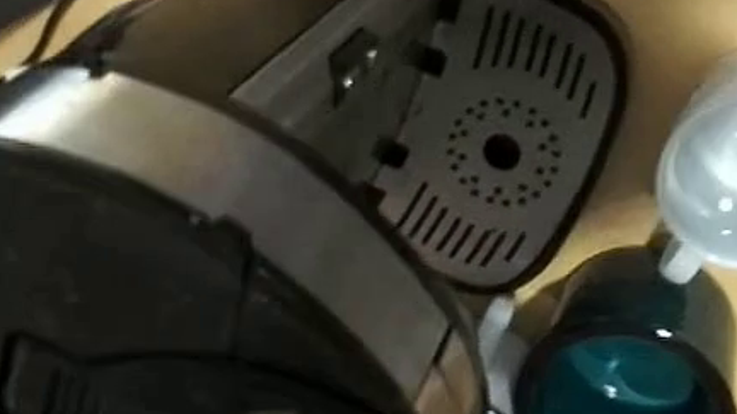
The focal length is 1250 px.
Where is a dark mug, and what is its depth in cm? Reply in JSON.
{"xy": [621, 377], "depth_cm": 63.4}
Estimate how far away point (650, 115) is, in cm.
59.1
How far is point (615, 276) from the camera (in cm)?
59.7
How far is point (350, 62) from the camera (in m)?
0.471
